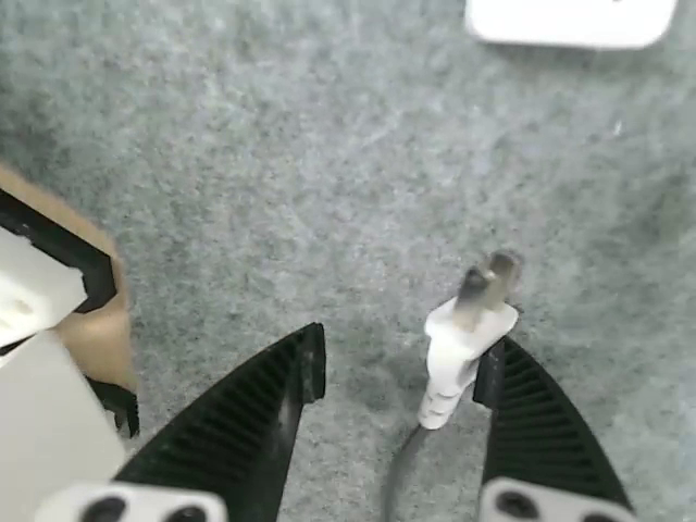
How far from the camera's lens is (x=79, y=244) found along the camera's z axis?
0.135 meters

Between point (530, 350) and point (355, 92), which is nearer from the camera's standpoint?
point (355, 92)

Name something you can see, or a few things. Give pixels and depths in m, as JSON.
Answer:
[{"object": "white two-prong plug", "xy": [464, 332], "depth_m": 0.125}, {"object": "white outlet block", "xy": [566, 19], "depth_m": 0.075}]

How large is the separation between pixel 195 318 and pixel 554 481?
10.2 cm

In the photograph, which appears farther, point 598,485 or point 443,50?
point 443,50

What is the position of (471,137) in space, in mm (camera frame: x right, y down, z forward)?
(24, -27, 106)

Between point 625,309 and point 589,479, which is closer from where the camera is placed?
point 589,479

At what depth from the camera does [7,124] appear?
0.397 feet

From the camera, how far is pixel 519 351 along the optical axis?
114mm

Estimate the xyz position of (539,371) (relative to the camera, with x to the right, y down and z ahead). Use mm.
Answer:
(39, 24, 106)

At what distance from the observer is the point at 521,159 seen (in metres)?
0.107

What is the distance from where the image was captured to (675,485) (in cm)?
14.5

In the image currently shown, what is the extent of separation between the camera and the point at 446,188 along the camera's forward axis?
112 millimetres

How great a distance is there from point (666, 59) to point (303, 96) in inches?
2.83

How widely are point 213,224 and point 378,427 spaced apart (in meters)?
0.079

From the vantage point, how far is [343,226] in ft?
0.396

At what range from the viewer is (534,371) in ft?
0.350

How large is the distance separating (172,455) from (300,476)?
0.309 ft
